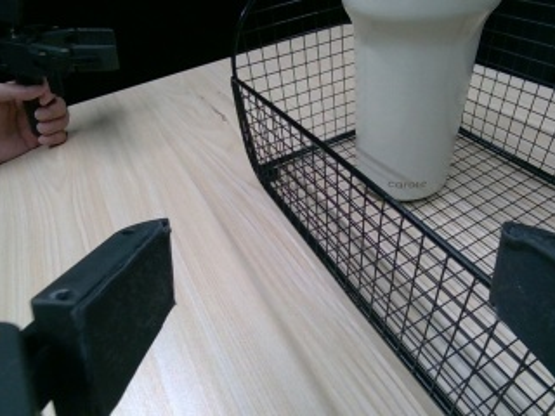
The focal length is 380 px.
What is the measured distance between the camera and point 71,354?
0.062m

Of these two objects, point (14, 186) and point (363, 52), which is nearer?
point (363, 52)

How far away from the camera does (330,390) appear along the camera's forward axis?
0.209 m

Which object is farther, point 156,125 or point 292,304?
point 156,125

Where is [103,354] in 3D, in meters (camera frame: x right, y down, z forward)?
(-0.030, 0.025, 0.066)

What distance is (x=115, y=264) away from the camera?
7.1cm

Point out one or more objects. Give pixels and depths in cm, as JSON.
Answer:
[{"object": "tumbler", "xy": [411, 96], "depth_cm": 24.1}]

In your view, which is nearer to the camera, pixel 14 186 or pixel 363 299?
pixel 363 299

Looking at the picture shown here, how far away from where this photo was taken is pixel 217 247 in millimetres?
303

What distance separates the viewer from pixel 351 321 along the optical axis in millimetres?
238

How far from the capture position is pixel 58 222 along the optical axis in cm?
35.4

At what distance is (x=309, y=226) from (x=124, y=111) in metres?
0.348

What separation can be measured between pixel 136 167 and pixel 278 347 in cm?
26.6

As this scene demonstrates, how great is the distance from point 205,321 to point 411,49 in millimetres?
215

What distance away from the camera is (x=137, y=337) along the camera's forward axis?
79 millimetres

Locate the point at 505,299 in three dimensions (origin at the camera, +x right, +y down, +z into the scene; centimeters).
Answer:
(5.4, 2.2, 8.7)

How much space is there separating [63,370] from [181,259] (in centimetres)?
23.9

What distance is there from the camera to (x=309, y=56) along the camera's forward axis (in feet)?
1.933
